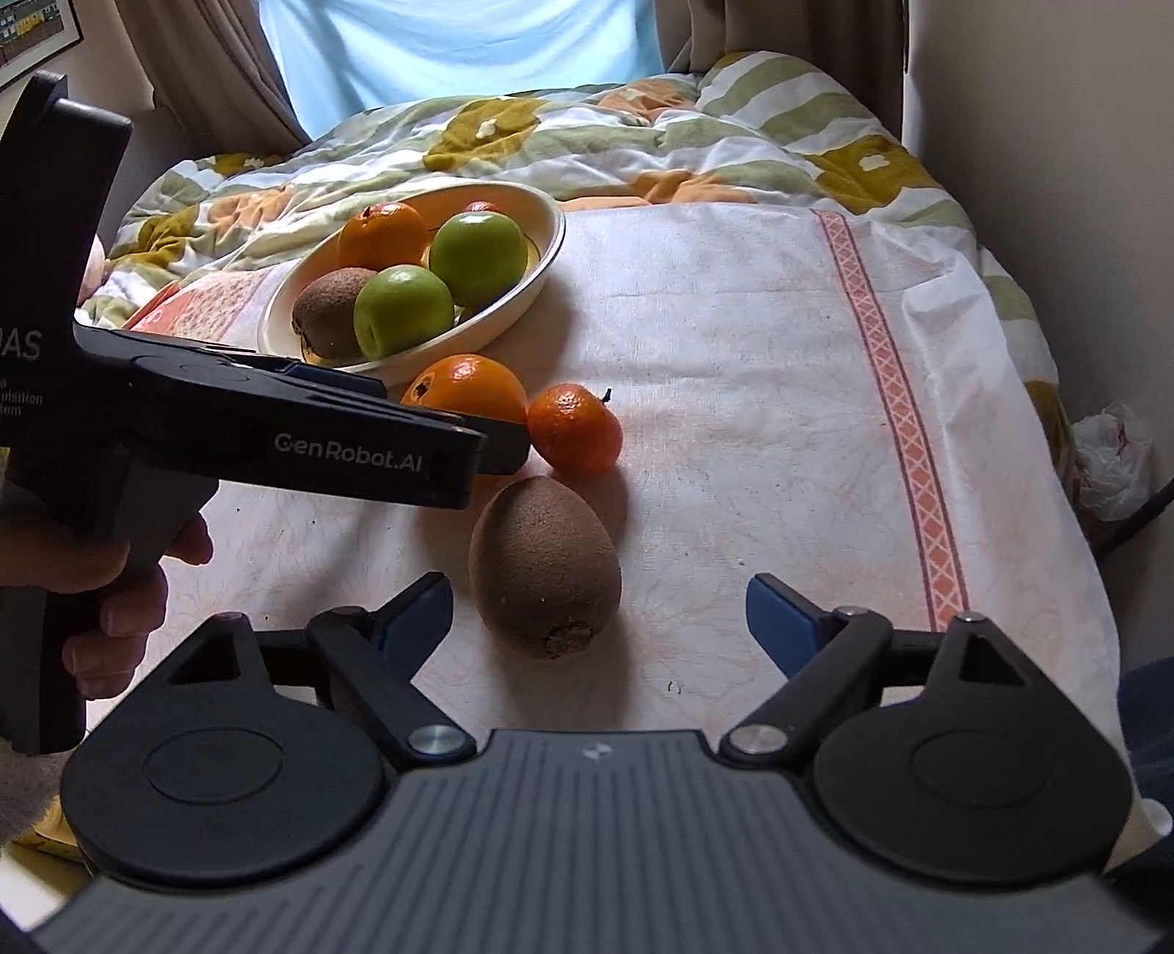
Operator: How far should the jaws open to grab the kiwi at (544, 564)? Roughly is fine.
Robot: ~2 inches.
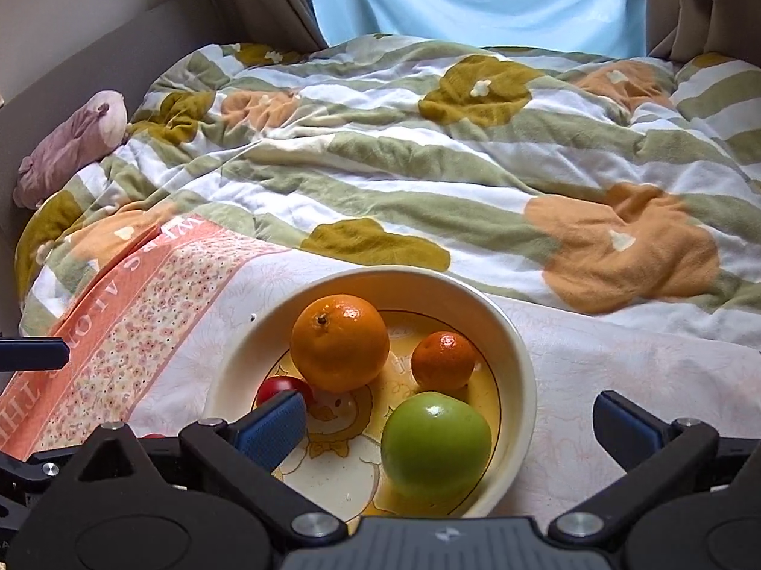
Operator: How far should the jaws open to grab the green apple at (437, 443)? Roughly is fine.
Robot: ~2 inches.
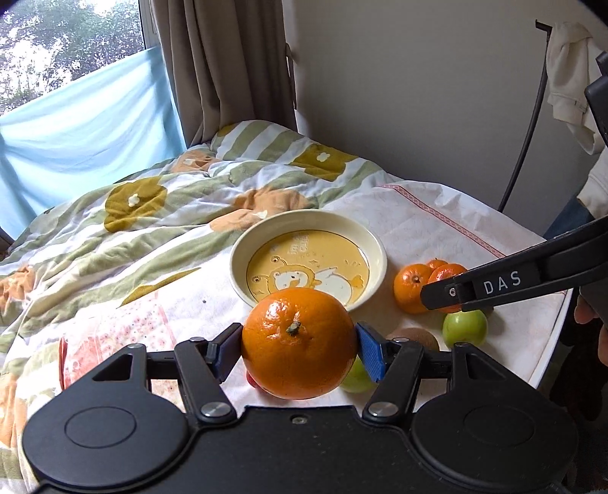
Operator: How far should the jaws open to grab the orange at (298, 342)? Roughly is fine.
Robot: ~2 inches.
